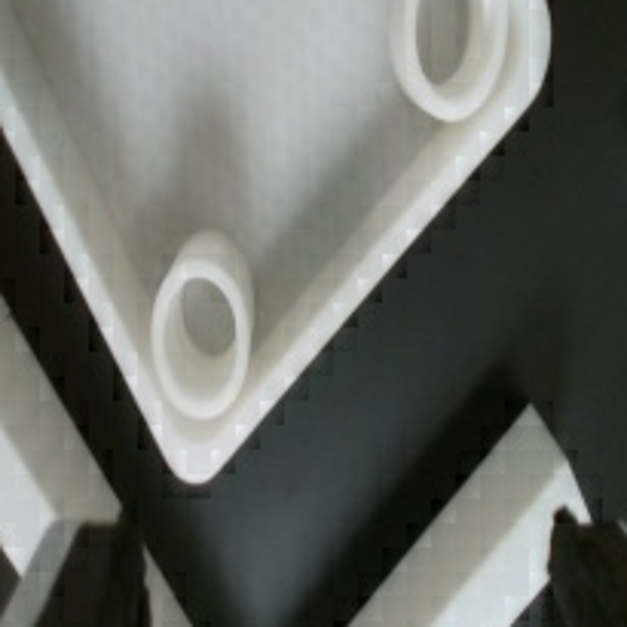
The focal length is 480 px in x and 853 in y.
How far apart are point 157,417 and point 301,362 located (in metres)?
0.052

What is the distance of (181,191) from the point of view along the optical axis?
18.2cm

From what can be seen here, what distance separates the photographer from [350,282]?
163 mm

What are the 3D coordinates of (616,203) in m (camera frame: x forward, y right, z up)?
(0.192, 0.120, 0.025)

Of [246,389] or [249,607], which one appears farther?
[249,607]

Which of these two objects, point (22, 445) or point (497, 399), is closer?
point (22, 445)

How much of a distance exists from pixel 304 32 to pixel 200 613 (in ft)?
0.477

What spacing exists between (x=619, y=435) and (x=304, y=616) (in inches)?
5.67

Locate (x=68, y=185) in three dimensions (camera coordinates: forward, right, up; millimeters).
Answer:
(165, -83, 25)

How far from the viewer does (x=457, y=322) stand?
0.196m

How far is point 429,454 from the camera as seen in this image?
206mm

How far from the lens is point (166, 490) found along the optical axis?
204 mm

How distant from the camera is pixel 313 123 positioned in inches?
7.06

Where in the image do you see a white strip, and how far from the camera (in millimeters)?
(466, 545), 193 millimeters

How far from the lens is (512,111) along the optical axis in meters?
0.154

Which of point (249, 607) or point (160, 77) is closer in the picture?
point (160, 77)

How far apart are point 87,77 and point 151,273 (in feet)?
0.149

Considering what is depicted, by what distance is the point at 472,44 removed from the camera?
167mm
